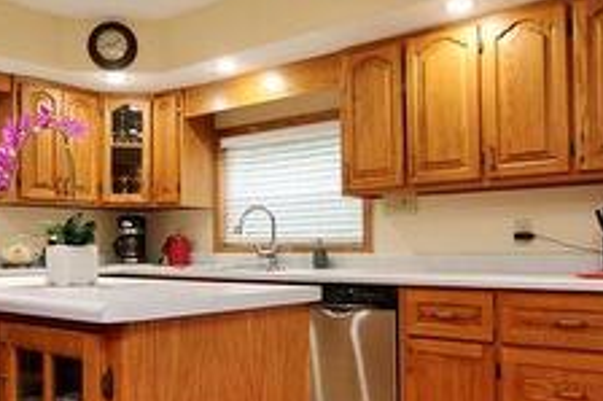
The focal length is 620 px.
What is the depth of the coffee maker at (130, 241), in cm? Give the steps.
Edges: (130, 213), (130, 263)
Real span ≈ 36.4 cm
Span in the image = 263 - 213 = 50 px
Distance from the camera = focal length * real span / span in the image = 620 * 36.4 / 50 = 451.4 cm
